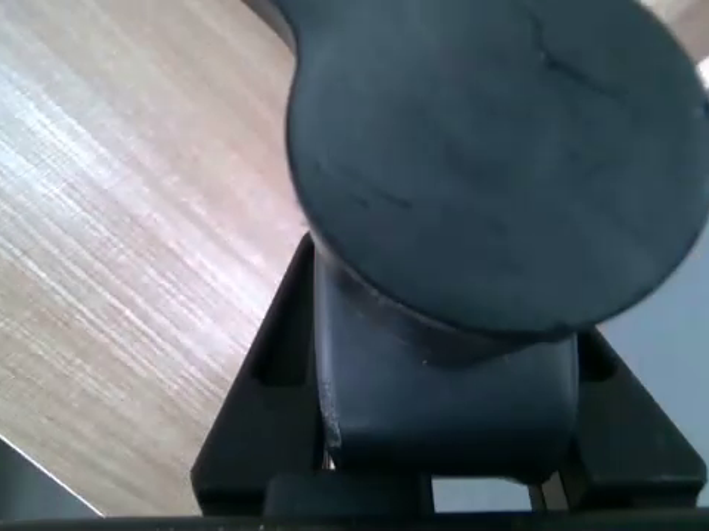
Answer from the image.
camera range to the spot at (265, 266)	26.0 cm
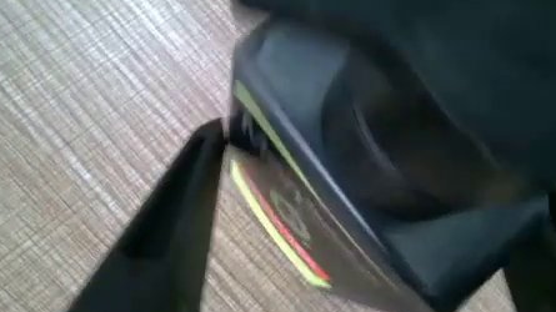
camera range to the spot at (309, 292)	15.8 cm
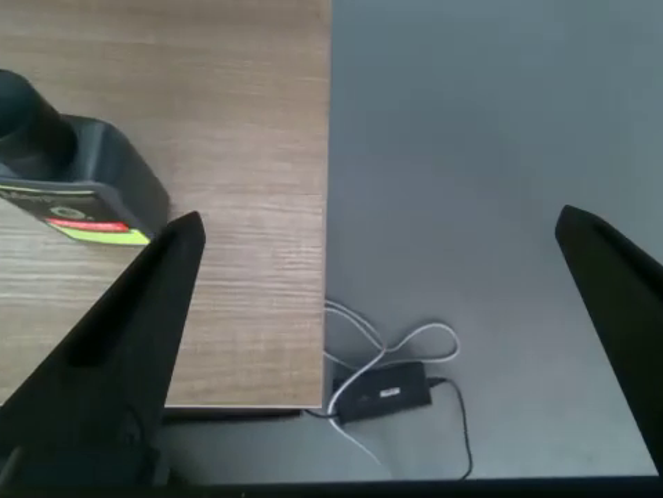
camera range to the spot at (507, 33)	119.1 cm
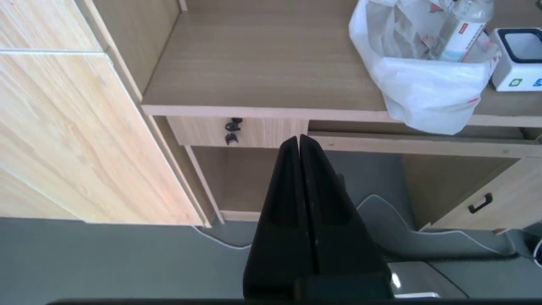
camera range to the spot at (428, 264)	96.3 cm
